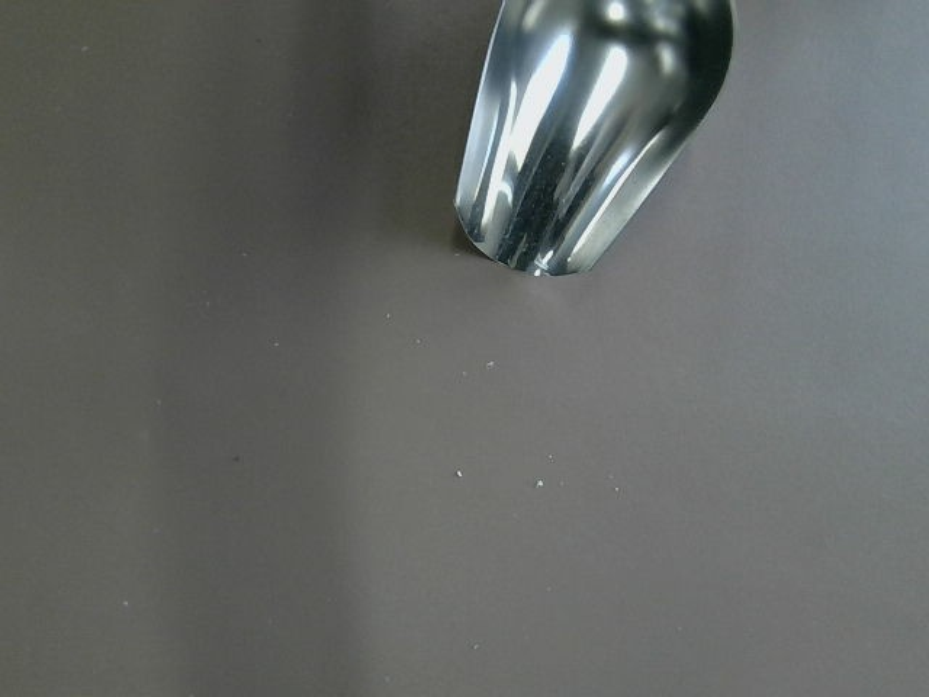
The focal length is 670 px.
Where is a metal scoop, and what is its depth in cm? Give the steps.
Pixel: (598, 87)
Edge pixels: (477, 103), (680, 148)
Apparent size = sqrt((680 - 477)^2 + (148 - 103)^2) = 208 px
Actual size: about 8.8 cm
Depth = focal length * actual size / apparent size = 670 * 8.8 / 208 = 28.3 cm
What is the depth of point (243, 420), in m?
0.316
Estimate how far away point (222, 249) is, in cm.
31.0
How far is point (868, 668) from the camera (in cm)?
34.0
